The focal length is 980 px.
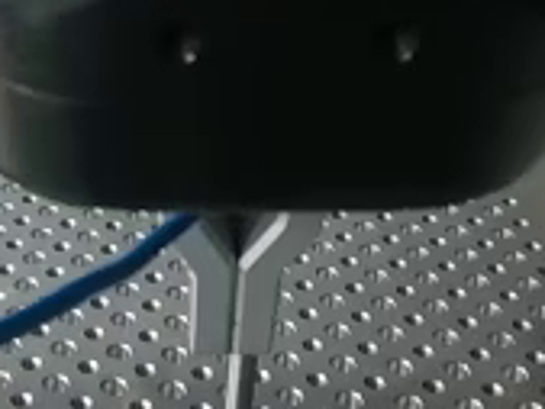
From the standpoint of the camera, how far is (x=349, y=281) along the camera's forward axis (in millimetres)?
398

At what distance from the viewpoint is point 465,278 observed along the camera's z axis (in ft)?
1.342

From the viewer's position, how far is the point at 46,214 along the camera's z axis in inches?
16.96

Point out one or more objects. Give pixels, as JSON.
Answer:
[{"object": "black housing", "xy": [272, 24]}]

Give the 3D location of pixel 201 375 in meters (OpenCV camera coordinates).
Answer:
(-0.025, 0.060, 0.340)

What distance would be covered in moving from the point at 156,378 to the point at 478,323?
12.8 centimetres

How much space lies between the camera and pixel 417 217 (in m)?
0.452

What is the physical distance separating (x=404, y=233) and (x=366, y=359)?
0.097 meters

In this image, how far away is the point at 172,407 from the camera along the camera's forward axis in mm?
319

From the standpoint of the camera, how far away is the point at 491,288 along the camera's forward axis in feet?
1.324

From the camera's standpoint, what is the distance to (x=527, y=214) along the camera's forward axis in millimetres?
463

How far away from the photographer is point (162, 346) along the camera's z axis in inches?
13.70

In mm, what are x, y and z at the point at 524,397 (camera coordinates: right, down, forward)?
(85, 66, 343)
